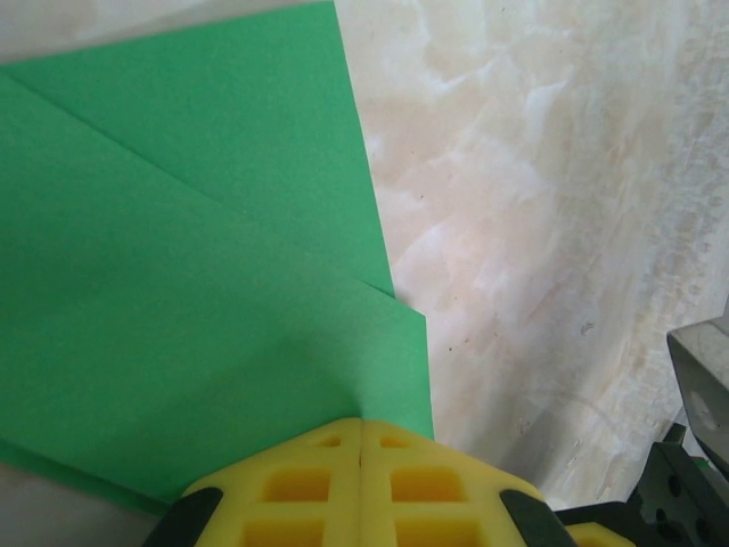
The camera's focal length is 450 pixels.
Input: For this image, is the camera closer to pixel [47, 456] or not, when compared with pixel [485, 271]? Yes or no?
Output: yes
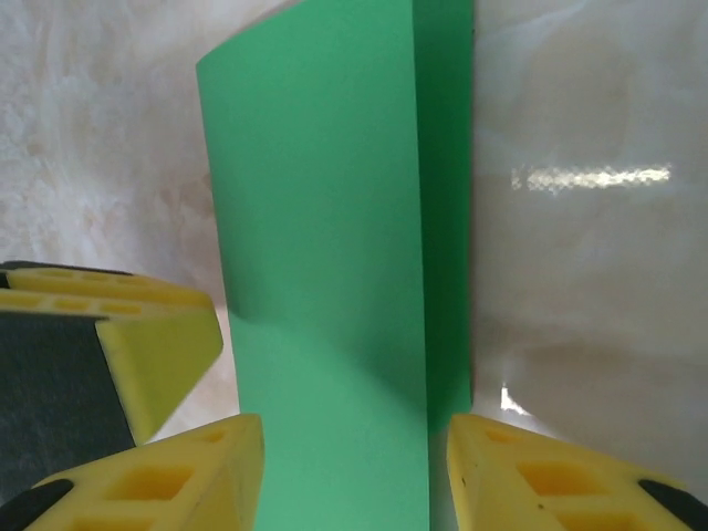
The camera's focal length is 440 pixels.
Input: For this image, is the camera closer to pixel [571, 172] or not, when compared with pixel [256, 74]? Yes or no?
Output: yes
